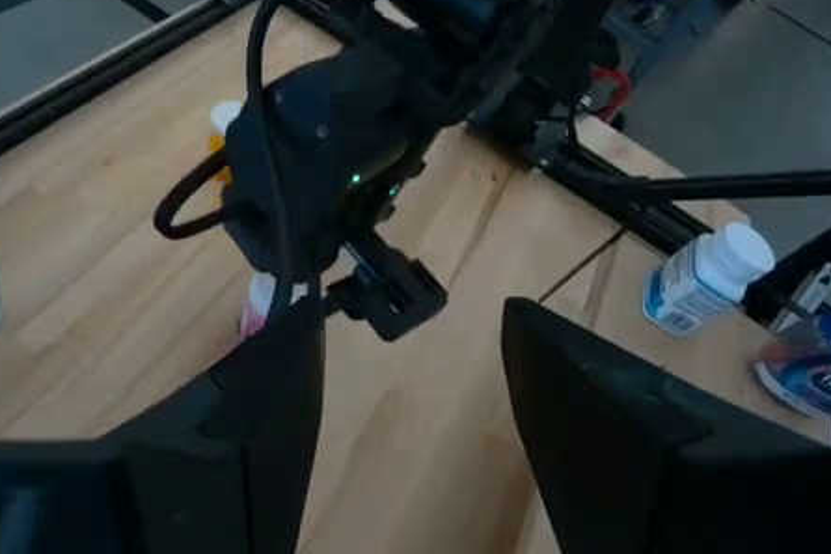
Longest visible extent of the small white bottle near <697, 284> in centimetres? Tell me briefly. Roughly 9.4 cm.
In this picture, how far from the camera is the small white bottle near <697, 284> in centimetres? Tell me briefly. Looks like 41.6 cm.
Would a ruler show the small white bottle near <697, 284> as wider than 10 cm? no
